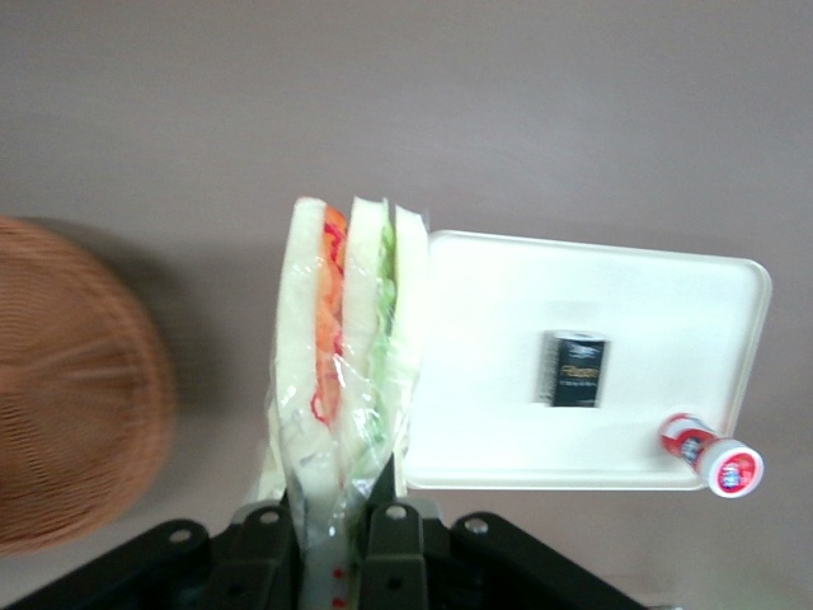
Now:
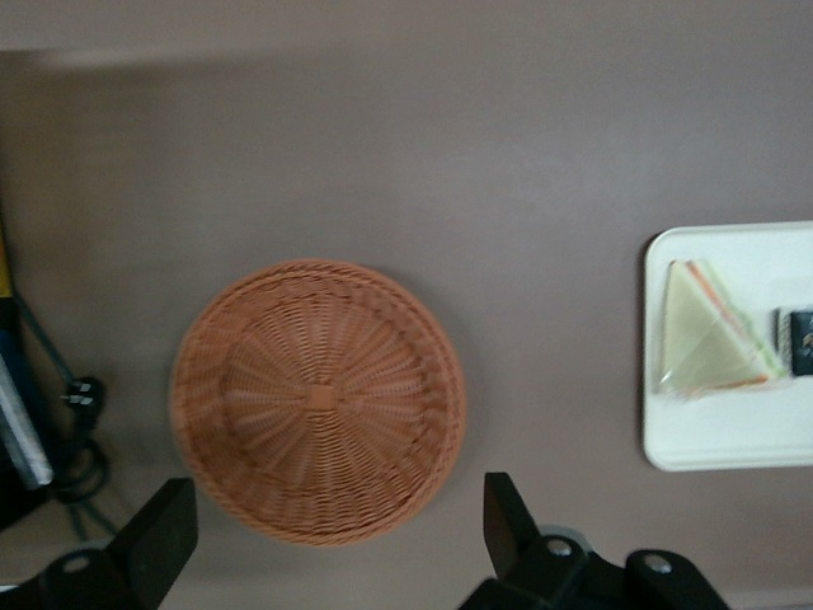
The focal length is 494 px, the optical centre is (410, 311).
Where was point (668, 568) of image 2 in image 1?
on the gripper
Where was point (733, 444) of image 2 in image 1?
[486, 464]
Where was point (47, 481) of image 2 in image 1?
out of view
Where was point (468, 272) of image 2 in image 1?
[203, 248]
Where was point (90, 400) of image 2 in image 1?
out of view
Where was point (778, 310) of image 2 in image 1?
[545, 334]
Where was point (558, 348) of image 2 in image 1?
hidden
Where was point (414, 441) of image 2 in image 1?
[119, 440]
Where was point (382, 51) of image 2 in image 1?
out of view
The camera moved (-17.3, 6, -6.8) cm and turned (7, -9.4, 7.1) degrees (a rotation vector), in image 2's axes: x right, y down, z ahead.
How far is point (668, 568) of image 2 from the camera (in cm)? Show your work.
Same point in image 1: it moves with the camera, so can't triangulate
Depth by eye: about 9.5 cm
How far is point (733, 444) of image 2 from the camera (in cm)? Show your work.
Same point in image 1: (486, 464)
Lens distortion: small
Without the rotation = (486, 464) rotated by (-7, 9.4, -7.1) degrees = (602, 525)
Shift in x = 602 - 733 = -131 px
Pixels from centre = 602 - 410 = 192 px
Depth = (focal length * move right - pixels from centre * move ahead) / shift = (494 * (-17.3) - 192 * (-6.8)) / (-131) = (-8546.2 - (-1305.6)) / (-131) = -7240.6 / (-131) = 55.3 cm
